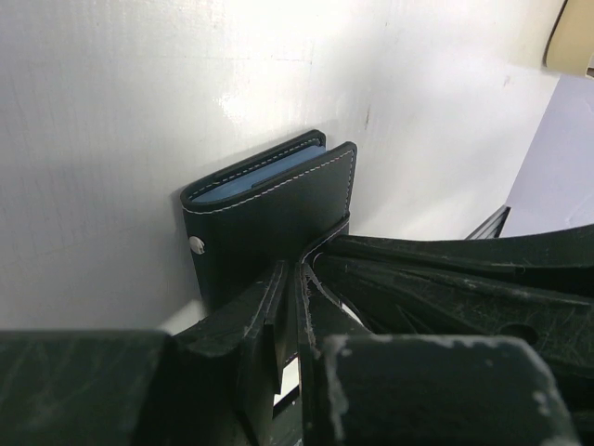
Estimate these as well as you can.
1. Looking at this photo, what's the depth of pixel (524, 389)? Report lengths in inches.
Maybe 1.2 in.
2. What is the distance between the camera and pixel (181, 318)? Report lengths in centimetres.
14.3 cm.
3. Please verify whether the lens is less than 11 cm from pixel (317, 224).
No
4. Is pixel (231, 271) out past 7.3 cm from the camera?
Yes
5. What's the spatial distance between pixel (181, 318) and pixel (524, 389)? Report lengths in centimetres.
Around 13.2 cm, point to point.
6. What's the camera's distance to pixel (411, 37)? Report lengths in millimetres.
It's roughly 183 mm from the lens.
